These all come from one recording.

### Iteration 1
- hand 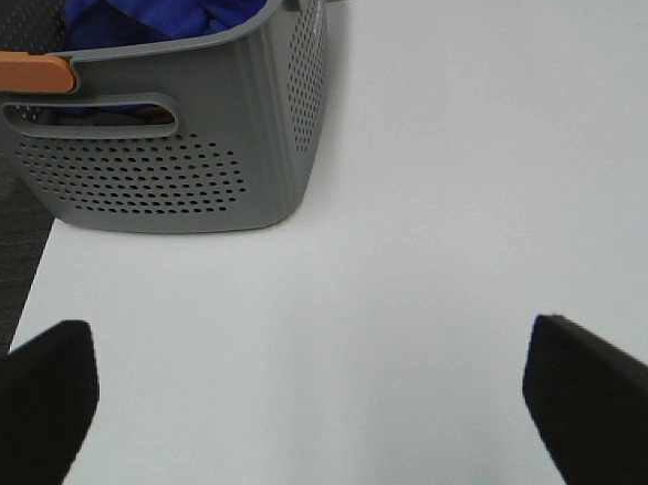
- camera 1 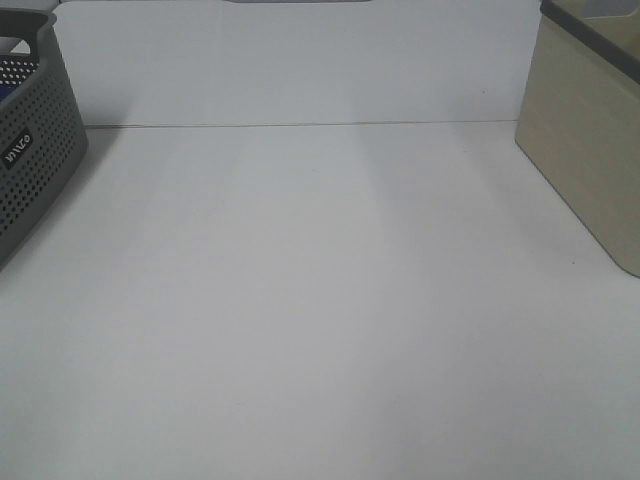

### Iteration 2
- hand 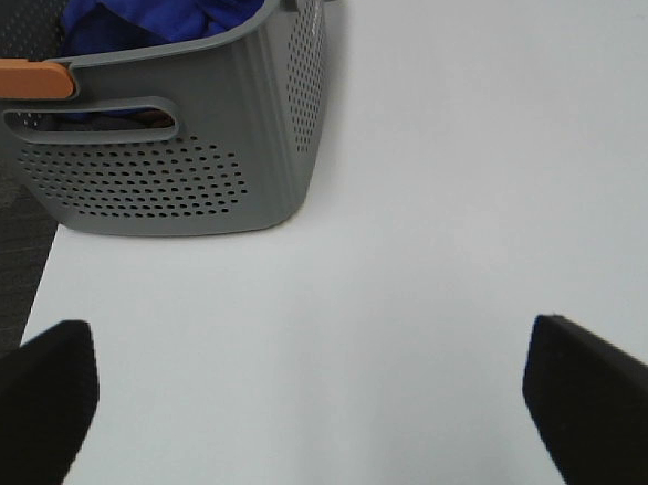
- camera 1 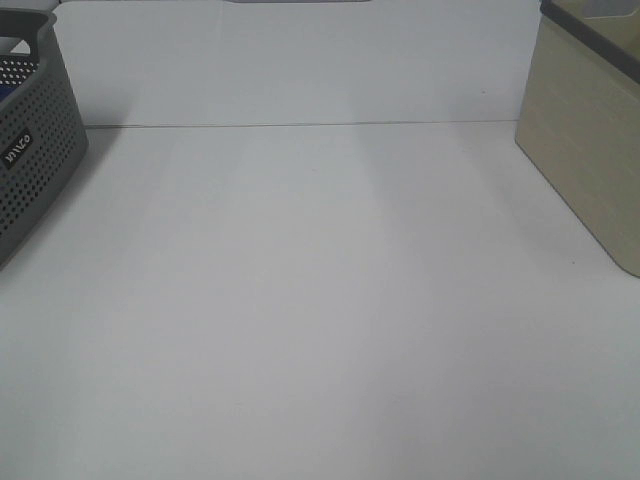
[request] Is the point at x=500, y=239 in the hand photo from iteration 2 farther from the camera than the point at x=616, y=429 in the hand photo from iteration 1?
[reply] Yes

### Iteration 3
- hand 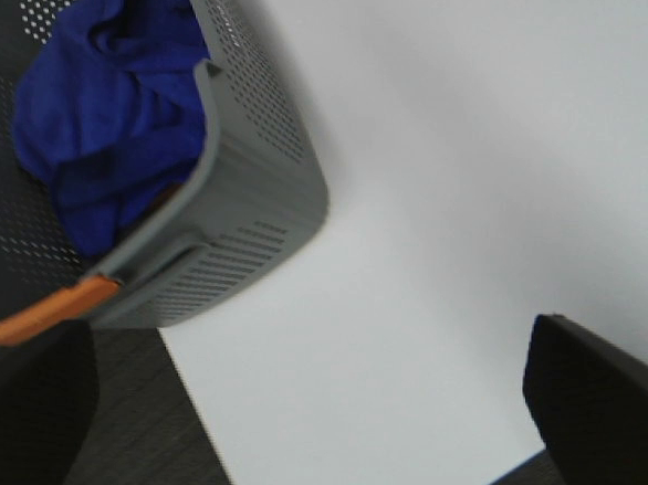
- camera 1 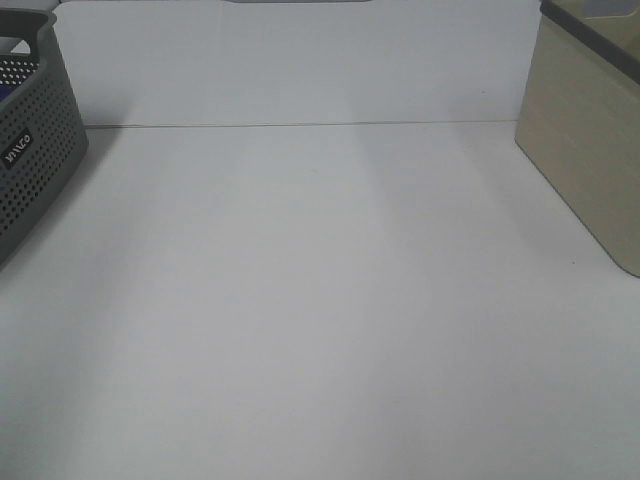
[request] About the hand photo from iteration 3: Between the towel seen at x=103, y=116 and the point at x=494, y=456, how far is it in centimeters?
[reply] 45.0 centimetres
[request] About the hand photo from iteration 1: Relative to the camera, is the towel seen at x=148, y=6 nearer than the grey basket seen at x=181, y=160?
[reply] No
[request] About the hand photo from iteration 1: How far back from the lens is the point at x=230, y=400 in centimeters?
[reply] 37.3 centimetres
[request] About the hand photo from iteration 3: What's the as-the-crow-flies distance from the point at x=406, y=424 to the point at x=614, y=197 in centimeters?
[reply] 22.7 centimetres
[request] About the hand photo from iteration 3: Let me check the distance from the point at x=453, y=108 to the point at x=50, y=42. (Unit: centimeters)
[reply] 40.8 centimetres
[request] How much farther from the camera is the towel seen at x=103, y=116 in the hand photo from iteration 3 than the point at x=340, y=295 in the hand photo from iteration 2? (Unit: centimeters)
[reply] 11.0 centimetres
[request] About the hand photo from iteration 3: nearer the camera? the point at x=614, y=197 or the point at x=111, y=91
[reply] The point at x=614, y=197
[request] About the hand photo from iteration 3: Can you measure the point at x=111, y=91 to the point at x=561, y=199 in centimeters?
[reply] 41.3 centimetres
